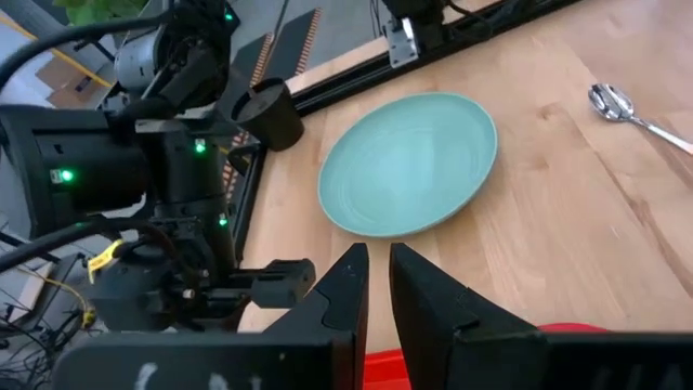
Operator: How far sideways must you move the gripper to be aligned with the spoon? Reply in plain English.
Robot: The lateral shift required before the jaws line up with the spoon is 28.8 centimeters to the right.
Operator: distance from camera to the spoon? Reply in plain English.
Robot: The scene depth at the spoon is 39.4 centimeters.
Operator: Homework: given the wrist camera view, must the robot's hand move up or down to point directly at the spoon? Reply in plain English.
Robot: The gripper, to aim squarely at the spoon, must move in the image up.
